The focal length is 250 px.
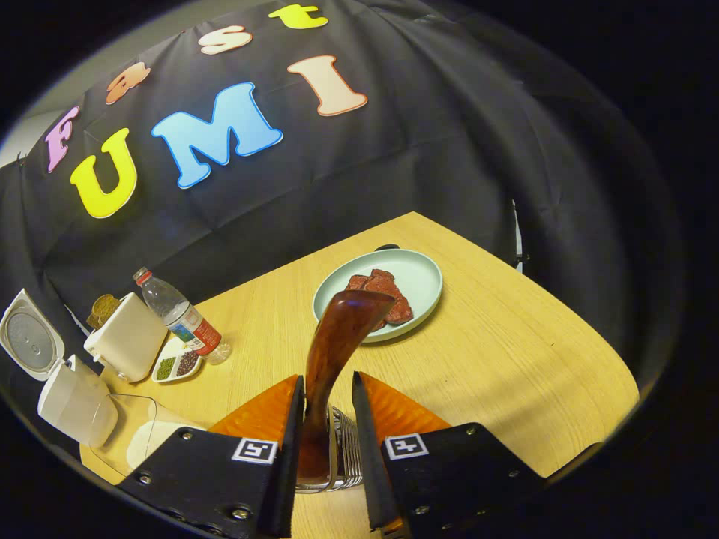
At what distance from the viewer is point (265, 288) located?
517 mm

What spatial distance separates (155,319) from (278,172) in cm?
56.9

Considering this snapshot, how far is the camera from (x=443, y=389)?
7.79 inches

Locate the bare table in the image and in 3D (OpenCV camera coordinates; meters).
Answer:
(501, 352), at (0.151, 0.094, 0.204)

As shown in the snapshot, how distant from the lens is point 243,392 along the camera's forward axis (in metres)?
0.276

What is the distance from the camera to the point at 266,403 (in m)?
0.096

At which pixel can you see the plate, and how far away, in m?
(423, 279), 0.326 m

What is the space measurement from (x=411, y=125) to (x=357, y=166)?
229mm

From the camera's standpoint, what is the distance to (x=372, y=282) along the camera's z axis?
34.1 centimetres

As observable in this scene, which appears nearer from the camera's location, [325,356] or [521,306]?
[325,356]

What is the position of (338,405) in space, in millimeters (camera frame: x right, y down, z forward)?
(-17, 165, 219)

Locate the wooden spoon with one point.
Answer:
[332,345]

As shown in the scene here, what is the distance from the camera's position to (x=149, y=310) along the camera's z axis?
44.1 centimetres

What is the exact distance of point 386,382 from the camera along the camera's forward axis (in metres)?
0.228

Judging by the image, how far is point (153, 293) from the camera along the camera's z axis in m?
0.266

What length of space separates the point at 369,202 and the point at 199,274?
0.587m

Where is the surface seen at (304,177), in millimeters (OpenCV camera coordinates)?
(-141, -287, 602)

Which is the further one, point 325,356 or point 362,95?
point 362,95

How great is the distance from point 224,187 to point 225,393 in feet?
1.908

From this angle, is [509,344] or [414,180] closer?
[509,344]

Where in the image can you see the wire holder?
[343, 450]
